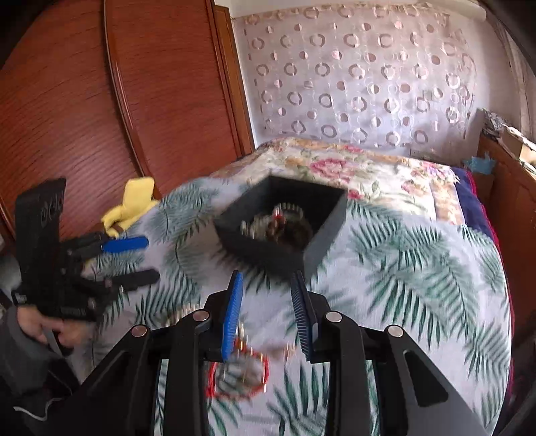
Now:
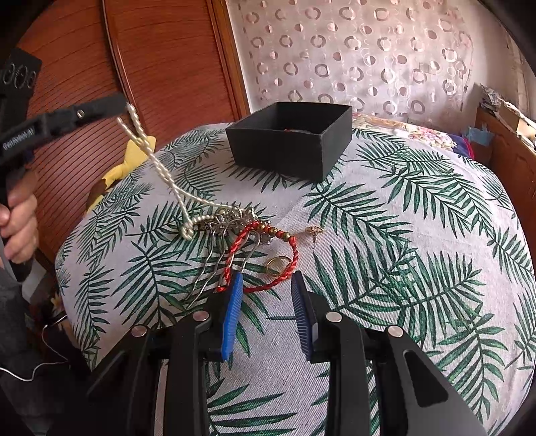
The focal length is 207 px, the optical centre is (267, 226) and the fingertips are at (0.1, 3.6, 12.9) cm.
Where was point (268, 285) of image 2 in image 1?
[242, 394]
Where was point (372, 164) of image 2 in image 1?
[361, 260]
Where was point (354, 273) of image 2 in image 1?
[317, 389]
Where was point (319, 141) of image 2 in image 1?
[302, 256]
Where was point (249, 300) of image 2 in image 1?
[227, 402]
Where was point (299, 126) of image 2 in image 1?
[293, 200]
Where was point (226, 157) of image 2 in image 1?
[216, 236]
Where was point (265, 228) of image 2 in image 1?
[242, 349]
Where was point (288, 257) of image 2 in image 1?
[261, 374]
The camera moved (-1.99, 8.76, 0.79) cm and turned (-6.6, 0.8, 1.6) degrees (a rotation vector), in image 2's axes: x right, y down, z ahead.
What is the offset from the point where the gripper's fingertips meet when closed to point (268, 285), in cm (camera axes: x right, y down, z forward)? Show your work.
In image 1: (242, 394)
Lens distortion: too large to triangulate
Depth ≈ 13.7 cm
Right of the camera = (x − centre x) × depth ÷ focal length = (268 − 267) × 13.7 ÷ 207 = 0.1 cm
Down from the camera = (y − centre y) × depth ÷ focal length = (285 − 226) × 13.7 ÷ 207 = 3.9 cm
Offset = (right, down, depth) − fingertips = (0.1, 3.9, 13.7) − (0.1, 3.6, 12.9) = (0.0, 0.3, 0.8) cm
Would the fingertips close on that exact spot? maybe
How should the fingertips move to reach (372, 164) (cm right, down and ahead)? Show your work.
In image 1: (361, 260)
Lens distortion: too large to triangulate
Depth ≈ 22.5 cm
Right of the camera ≈ 13.1 cm
Down from the camera ≈ -7.6 cm
Offset = (right, down, depth) − fingertips = (13.1, -7.6, 22.5) − (0.1, 3.6, 12.9) = (13.0, -11.2, 9.6) cm
Would the fingertips close on that exact spot? no
